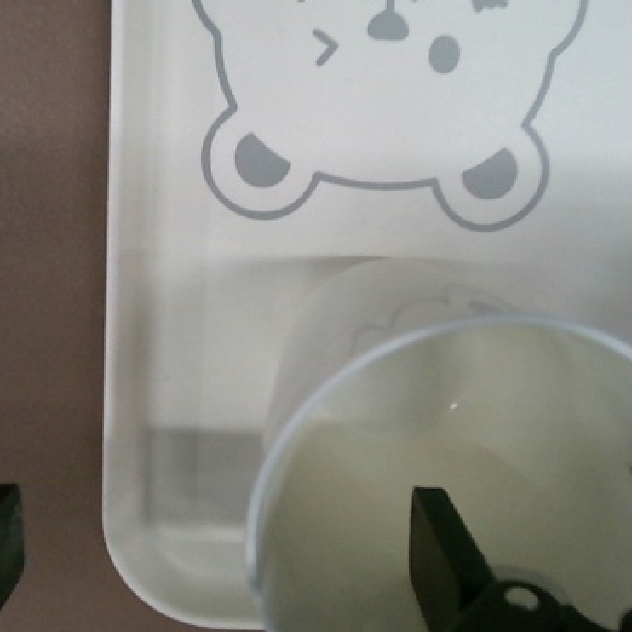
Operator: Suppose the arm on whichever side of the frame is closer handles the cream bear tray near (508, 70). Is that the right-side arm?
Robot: yes
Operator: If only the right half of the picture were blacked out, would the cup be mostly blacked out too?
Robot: yes
